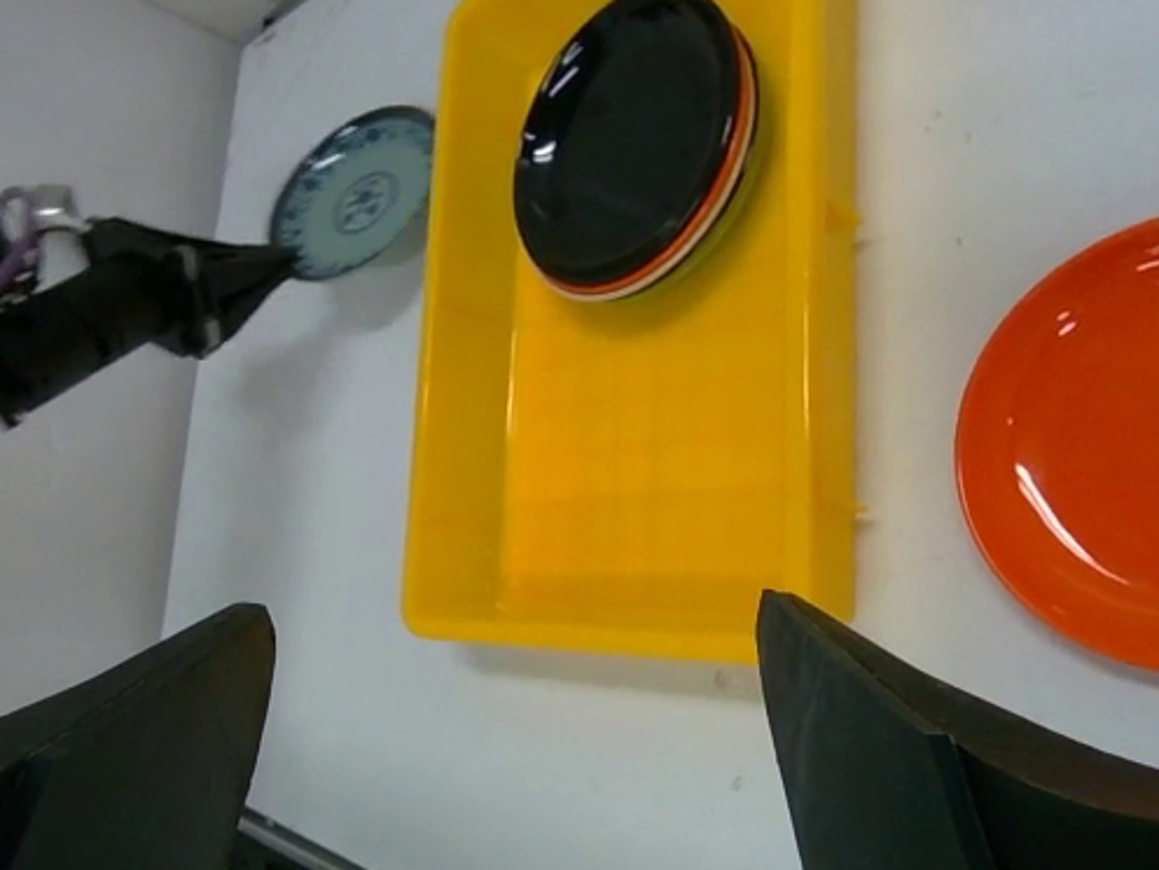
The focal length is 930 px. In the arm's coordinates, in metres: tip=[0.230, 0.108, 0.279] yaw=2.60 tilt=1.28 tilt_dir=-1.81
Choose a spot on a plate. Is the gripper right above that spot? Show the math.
Plate: pixel (1127, 403)
Going straight down, the gripper lands at: (1052, 688)
Error right in the image: about 0.042 m
Error up in the image: about 0.092 m
Image right, in the arm's axes = (cos(yaw), sin(yaw)) = (cos(2.60), sin(2.60)) = (-0.857, 0.516)
Image up, in the arm's axes = (-sin(yaw), cos(yaw)) = (-0.516, -0.857)
Move = error right * image right + error up * image up = 0.042 * (-0.857, 0.516) + 0.092 * (-0.516, -0.857) = (-0.083, -0.057) m
Goal = tip + move = (0.230, 0.108) + (-0.083, -0.057) = (0.147, 0.051) m
Distance to move = sqrt((-0.083)^2 + (-0.057)^2) = 0.101 m
Lined up (within 0.02 m)? 0.101 >= 0.02, so no
